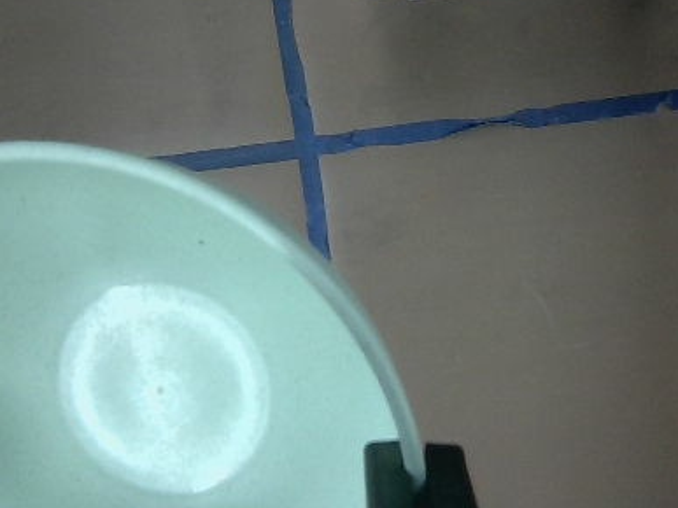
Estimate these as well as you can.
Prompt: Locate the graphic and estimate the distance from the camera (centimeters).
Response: I can't tell, because I don't see any graphic.

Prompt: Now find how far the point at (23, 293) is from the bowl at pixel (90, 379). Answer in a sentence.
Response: The bowl at pixel (90, 379) and the point at (23, 293) are 2.7 centimetres apart.

